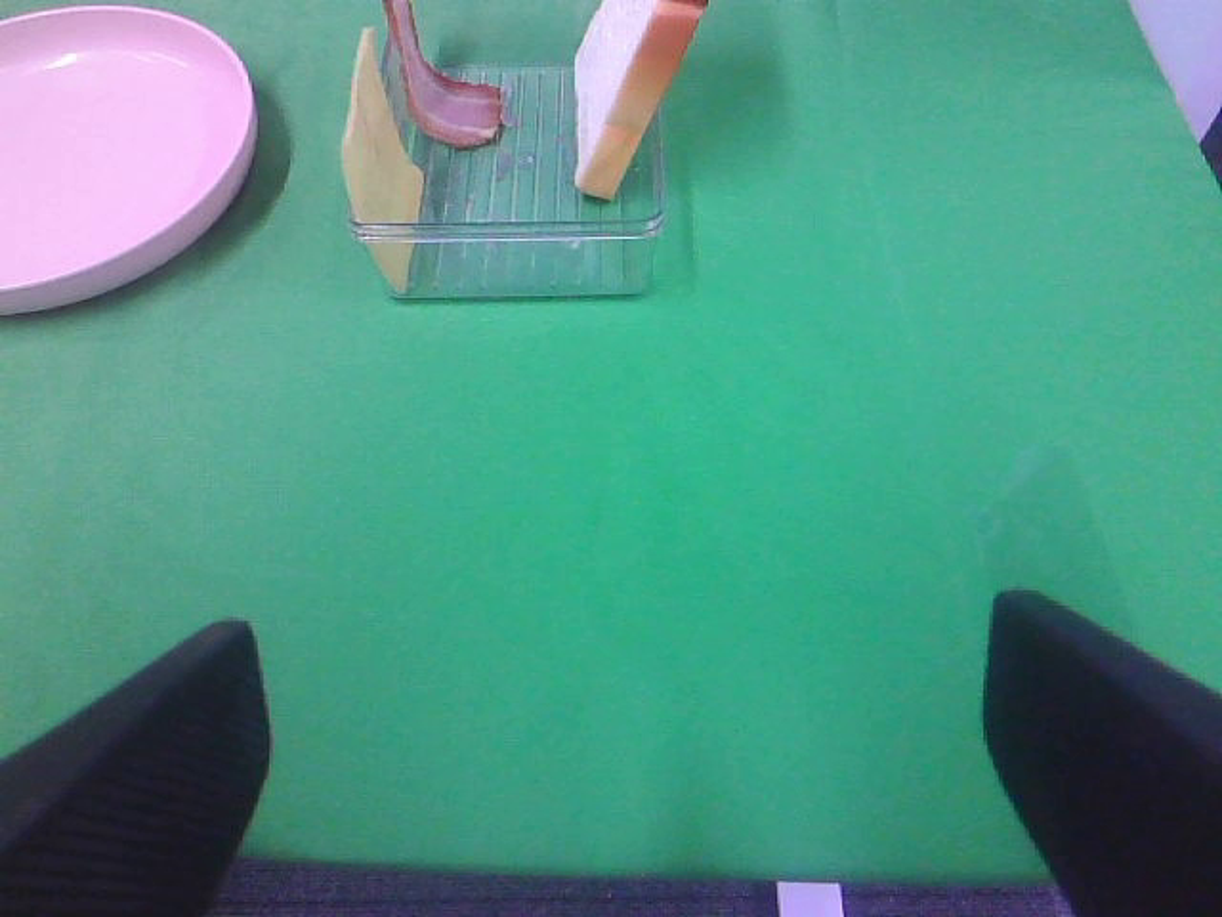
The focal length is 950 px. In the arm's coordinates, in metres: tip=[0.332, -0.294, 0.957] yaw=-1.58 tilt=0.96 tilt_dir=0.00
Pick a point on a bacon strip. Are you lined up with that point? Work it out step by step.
Bacon strip: pixel (455, 113)
Where the gripper would land if lowered straight down: (606, 913)
Offset right in the picture ≈ -0.077 m
Offset up in the picture ≈ 0.374 m
Picture right, in the arm's axes = (cos(yaw), sin(yaw)) = (cos(-1.58), sin(-1.58)) = (-0.009, -1.000)
Picture up, in the arm's axes = (-sin(yaw), cos(yaw)) = (1.000, -0.009)
Move = offset right × picture right + offset up × picture up = -0.077 × (-0.009, -1.000) + 0.374 × (1.000, -0.009) = (0.375, 0.074) m
Goal = tip + move = (0.332, -0.294) + (0.375, 0.074) = (0.707, -0.220) m
Distance to move = √(0.375² + 0.074²) = 0.382 m
Lined up (within 0.02 m)? 0.382 ≥ 0.02, so no
